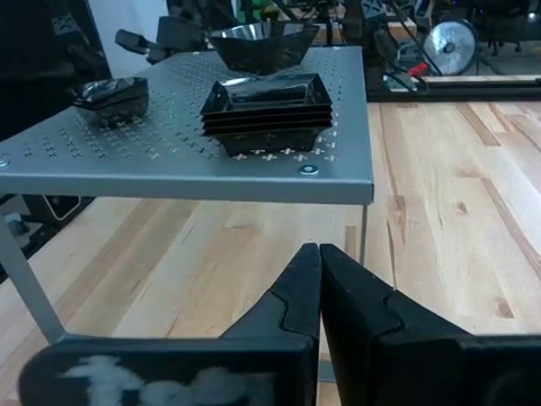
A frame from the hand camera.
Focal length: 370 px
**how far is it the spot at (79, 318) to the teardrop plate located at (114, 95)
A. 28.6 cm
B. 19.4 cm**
B

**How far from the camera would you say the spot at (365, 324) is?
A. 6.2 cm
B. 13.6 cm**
A

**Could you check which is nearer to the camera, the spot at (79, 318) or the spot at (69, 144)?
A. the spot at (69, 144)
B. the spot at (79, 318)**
A

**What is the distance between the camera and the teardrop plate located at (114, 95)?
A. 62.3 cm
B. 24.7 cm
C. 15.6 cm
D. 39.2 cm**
B

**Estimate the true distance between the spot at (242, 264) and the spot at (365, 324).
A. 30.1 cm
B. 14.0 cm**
A

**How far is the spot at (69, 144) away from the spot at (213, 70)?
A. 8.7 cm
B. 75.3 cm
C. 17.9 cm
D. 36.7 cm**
C

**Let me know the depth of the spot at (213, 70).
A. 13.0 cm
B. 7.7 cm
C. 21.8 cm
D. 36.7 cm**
D

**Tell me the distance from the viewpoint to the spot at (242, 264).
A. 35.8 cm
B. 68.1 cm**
A

